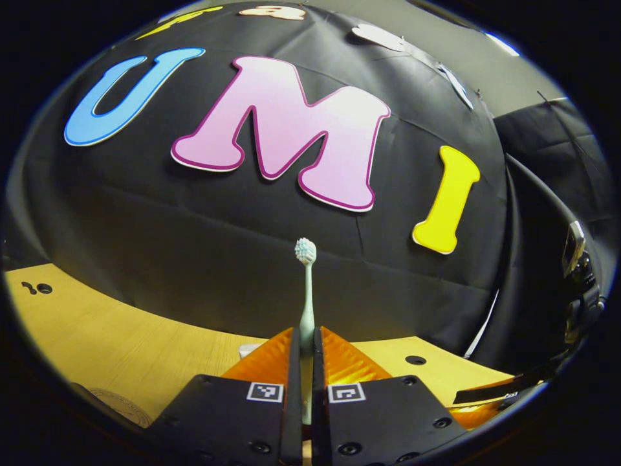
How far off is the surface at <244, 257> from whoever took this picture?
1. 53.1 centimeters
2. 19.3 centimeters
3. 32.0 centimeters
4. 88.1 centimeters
3
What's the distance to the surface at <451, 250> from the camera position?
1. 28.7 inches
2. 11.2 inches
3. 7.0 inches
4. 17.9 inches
4
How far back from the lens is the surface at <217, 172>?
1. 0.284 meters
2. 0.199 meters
1
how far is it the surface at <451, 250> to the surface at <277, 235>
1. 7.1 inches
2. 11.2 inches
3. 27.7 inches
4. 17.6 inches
4
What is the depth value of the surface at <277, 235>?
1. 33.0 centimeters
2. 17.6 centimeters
1
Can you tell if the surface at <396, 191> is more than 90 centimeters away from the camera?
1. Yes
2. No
2
